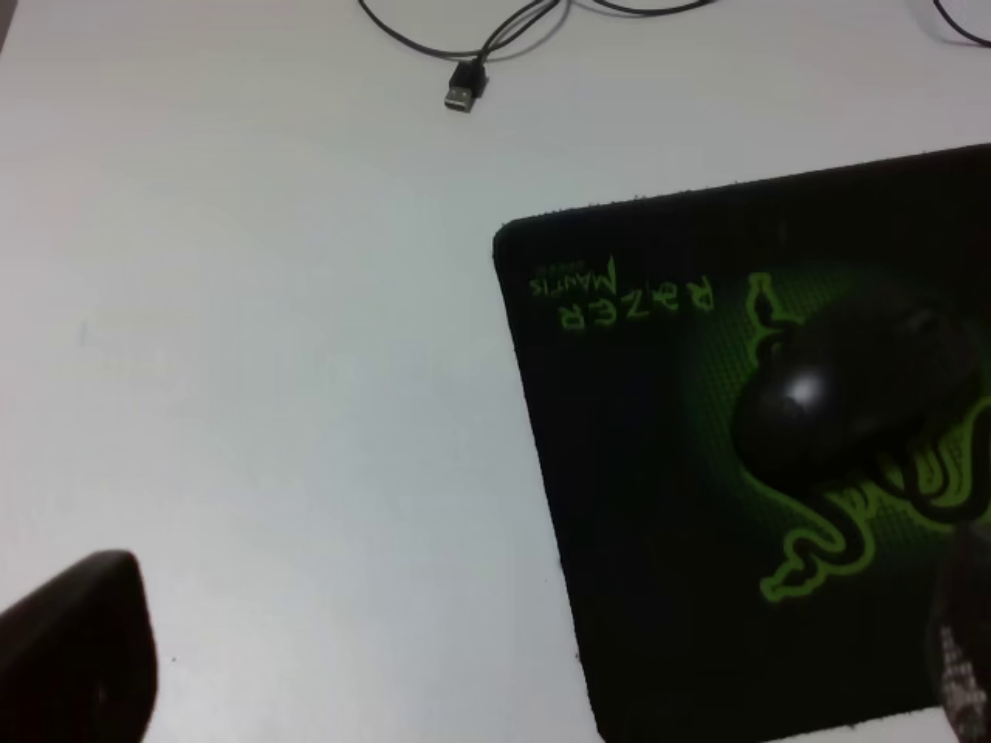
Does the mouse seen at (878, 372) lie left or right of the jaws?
Pretty sure it's right.
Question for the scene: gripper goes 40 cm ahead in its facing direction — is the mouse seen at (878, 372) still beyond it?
no
